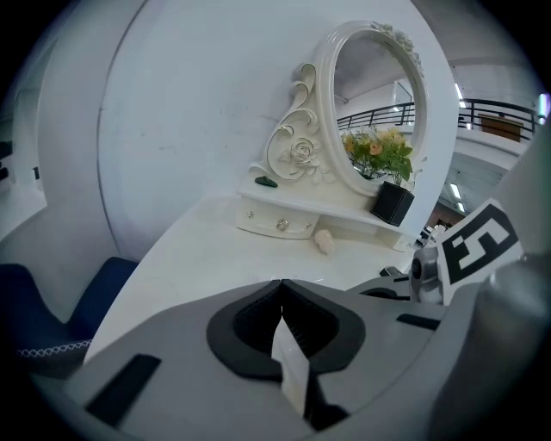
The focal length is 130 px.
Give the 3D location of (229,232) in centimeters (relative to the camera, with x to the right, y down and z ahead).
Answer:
(-9.4, 2.9, 24.6)

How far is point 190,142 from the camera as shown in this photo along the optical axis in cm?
28.6

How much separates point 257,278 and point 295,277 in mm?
60

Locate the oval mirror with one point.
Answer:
(370, 104)

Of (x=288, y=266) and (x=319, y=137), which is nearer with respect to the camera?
(x=288, y=266)

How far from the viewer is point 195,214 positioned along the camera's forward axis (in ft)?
0.88

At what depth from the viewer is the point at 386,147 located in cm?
25.0

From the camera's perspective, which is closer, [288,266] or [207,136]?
[288,266]

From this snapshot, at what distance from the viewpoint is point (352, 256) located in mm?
290

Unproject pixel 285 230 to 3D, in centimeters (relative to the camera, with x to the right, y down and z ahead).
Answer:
(1.7, 2.5, 26.7)

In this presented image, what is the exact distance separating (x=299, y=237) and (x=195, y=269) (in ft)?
0.69

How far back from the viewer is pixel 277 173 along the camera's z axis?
12.69 inches

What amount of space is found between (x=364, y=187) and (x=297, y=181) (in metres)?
0.23

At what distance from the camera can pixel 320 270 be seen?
0.22 meters

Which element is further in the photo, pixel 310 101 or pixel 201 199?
pixel 201 199

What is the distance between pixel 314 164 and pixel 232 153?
8.78 inches

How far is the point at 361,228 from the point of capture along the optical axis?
1.504ft

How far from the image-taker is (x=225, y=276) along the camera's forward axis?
16.2cm
